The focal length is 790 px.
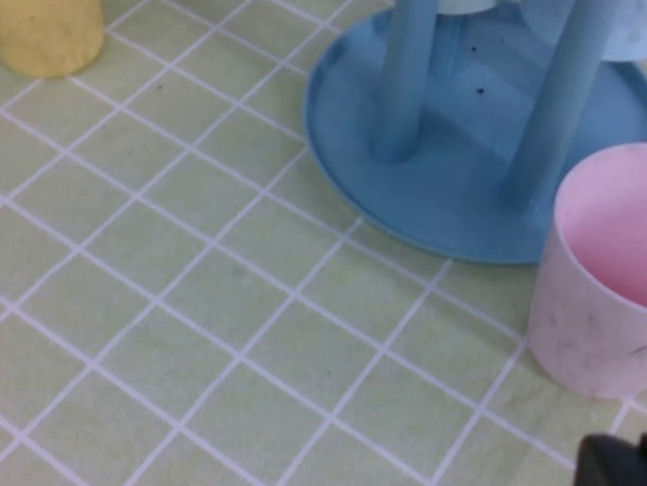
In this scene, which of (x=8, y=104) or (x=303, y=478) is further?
(x=8, y=104)

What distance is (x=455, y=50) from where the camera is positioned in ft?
1.431

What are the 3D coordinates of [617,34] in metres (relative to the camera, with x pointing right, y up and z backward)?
(0.129, 0.091, -0.355)

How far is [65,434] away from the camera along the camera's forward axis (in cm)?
31.6

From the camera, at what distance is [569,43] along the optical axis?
12.39 inches

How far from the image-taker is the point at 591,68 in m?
0.320

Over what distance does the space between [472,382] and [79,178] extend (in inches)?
8.42

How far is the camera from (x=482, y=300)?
360 millimetres

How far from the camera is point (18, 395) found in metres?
0.325

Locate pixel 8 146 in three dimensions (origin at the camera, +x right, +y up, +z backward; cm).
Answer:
(-15.9, 4.9, -40.4)

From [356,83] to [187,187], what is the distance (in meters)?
0.112

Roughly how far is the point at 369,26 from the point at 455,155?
0.099m

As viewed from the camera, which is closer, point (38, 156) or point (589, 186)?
point (589, 186)

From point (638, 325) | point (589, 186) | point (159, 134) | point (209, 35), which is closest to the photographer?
point (638, 325)

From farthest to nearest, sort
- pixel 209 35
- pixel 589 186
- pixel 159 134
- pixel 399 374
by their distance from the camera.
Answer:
pixel 209 35 → pixel 159 134 → pixel 399 374 → pixel 589 186

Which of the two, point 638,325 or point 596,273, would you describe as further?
point 596,273

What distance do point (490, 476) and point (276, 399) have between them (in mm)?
92

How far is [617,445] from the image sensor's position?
10.9 centimetres

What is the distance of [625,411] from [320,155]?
0.612ft

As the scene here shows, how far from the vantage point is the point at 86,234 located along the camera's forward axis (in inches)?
14.71

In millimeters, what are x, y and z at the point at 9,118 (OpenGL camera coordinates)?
(-163, 64, -414)

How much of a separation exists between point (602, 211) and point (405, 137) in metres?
0.109

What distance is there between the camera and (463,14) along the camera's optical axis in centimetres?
42.4
